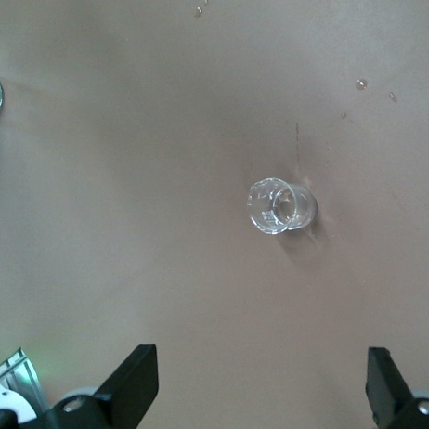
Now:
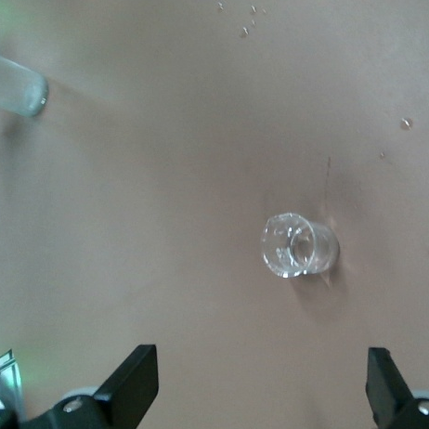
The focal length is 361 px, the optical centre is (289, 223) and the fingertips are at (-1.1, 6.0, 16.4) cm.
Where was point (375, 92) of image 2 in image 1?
[330, 58]
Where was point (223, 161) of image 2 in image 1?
[197, 139]
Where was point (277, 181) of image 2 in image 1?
[252, 151]
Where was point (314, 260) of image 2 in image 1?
[296, 217]
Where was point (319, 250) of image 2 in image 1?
[300, 208]
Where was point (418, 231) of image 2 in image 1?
[384, 180]
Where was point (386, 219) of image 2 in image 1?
[355, 172]
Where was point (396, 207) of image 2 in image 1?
[361, 161]
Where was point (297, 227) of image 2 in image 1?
[277, 190]
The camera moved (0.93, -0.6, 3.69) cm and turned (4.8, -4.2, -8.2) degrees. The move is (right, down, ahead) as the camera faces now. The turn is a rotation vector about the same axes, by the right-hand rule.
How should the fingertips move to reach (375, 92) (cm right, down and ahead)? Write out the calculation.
Same point in image 1: (330, 58)
Lens distortion: small
With the camera's turn undone = (330, 58) rotated by (-4.8, 4.2, 8.2) degrees = (376, 100)
Parallax in y = 100 - 92 = 8 px, too small to triangulate
Estimated depth ≈ 32.1 cm
Right of the camera ≈ 7.7 cm
Down from the camera ≈ -11.8 cm
From the fingertips = (right, down, depth) - fingertips = (7.7, -11.8, 32.1) - (-1.1, 6.0, 16.4) = (8.8, -17.8, 15.7) cm
Between the fingers? no
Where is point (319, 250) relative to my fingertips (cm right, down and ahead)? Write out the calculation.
Same point in image 1: (300, 208)
Lens distortion: small
With the camera's turn undone = (300, 208) rotated by (-4.8, 4.2, 8.2) degrees = (326, 242)
Parallax in y = 242 - 250 = -8 px, too small to triangulate
Estimated depth ≈ 31.0 cm
Right of the camera = (x - centre x) * depth / focal length = (319 - 289) * 31.0 / 361 = 2.6 cm
Down from the camera = (y - centre y) * depth / focal length = (250 - 223) * 31.0 / 361 = 2.3 cm
From the fingertips = (right, down, depth) - fingertips = (2.6, 2.3, 31.0) - (-1.1, 6.0, 16.4) = (3.7, -3.7, 14.6) cm
Between the fingers? no
